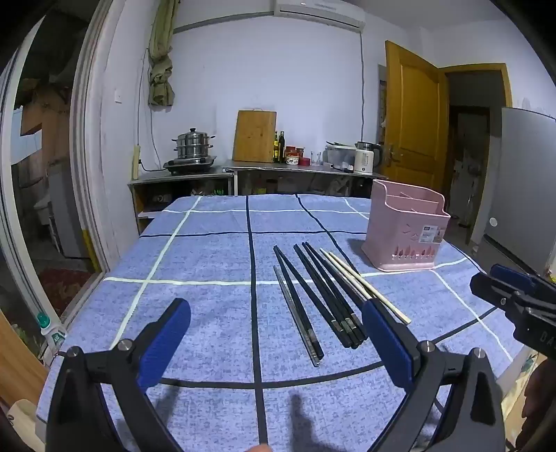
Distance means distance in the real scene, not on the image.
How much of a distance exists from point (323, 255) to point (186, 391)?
305 mm

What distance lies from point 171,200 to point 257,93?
1.091 metres

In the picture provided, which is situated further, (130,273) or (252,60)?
(252,60)

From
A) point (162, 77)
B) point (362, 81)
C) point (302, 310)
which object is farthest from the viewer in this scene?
point (362, 81)

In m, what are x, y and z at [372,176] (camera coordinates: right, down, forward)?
(0.697, -0.448, 1.373)

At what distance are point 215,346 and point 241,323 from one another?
0.043m

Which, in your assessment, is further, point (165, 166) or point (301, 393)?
point (165, 166)

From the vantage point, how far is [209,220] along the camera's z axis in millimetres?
498

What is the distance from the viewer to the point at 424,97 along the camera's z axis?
1.211 metres

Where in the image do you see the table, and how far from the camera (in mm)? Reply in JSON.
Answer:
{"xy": [209, 250], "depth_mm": 367}

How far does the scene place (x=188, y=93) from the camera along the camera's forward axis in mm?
1356

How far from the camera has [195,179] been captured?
1.228 metres

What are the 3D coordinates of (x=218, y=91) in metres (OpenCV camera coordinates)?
(-0.456, -1.201, 1.398)

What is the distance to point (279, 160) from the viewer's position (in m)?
1.650

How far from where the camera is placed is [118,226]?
3.583 feet

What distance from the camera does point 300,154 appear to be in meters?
1.667

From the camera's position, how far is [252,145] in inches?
62.18

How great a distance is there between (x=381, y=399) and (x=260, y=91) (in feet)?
6.206
